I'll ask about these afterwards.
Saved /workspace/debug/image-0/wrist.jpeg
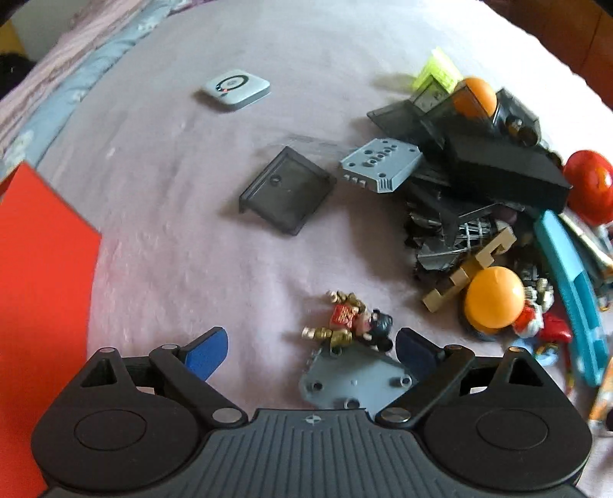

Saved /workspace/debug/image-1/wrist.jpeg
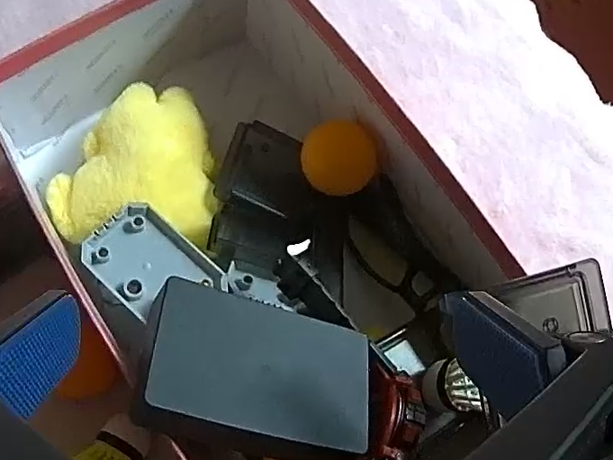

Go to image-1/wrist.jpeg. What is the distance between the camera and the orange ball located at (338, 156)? 346 mm or so.
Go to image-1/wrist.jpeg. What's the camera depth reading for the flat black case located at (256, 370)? Approximately 248 mm.
